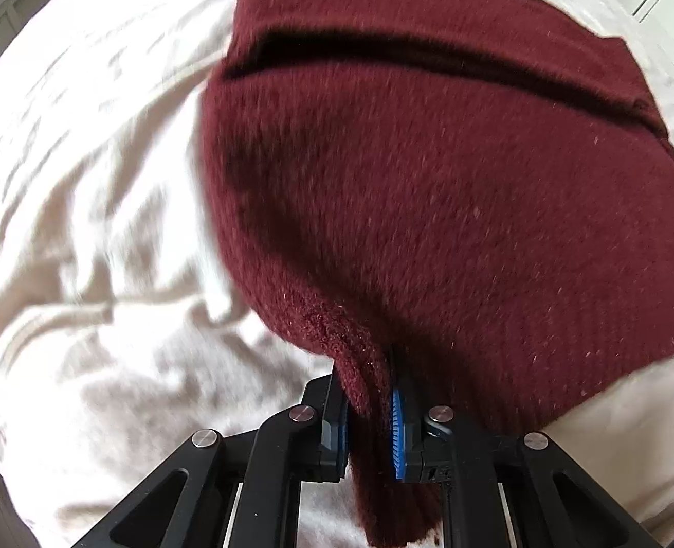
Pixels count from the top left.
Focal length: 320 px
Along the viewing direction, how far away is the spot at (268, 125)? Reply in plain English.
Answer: I'd say 153 millimeters.
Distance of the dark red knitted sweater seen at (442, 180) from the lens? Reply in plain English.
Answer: About 150 millimeters.
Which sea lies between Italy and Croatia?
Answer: The Adriatic Sea lies between Italy and Croatia.
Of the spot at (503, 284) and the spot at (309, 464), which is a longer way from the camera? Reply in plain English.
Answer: The spot at (503, 284), it's more distant.
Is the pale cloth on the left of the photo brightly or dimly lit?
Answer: It is brightly lit, with soft shadows in its creases.
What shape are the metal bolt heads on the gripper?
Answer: Round
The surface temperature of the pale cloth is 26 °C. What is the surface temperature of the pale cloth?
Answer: The pale cloth's surface temperature is 26 °C.
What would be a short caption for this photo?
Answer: Gripper pinching a dark red knitted garment
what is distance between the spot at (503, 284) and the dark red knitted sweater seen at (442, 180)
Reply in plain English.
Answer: About 61 millimeters.
